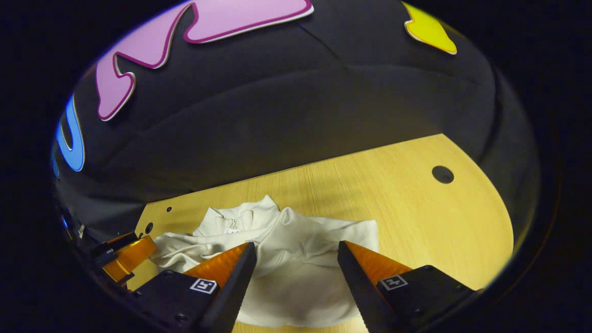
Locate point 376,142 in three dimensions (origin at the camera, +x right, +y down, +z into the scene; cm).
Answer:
(18.8, -6.6, 34.4)

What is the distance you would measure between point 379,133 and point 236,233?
14.81 inches

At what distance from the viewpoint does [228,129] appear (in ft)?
0.835

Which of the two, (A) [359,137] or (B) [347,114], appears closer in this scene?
(B) [347,114]

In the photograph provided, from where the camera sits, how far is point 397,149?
1.113ft

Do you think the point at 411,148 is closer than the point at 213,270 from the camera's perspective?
No

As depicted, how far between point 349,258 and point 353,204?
0.181 meters

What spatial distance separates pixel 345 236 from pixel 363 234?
0.028m

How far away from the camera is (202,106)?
0.681 feet

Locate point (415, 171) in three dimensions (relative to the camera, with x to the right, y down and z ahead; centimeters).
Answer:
(25.3, 0.7, 28.0)

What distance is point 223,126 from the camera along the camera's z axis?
0.810ft

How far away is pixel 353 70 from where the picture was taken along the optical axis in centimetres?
20.4

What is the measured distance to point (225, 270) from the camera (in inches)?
3.36

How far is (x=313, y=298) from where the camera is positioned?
0.148 meters

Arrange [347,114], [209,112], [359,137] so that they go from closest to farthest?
[209,112]
[347,114]
[359,137]

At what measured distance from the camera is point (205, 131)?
244mm

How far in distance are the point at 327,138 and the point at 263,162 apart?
0.470 ft

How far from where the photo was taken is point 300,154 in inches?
13.30

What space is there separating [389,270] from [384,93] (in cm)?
30.3

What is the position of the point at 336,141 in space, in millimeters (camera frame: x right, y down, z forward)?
(83, -58, 326)

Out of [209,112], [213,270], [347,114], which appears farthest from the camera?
[347,114]

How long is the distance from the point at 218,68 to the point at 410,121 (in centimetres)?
39.7

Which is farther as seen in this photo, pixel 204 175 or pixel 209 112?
pixel 204 175
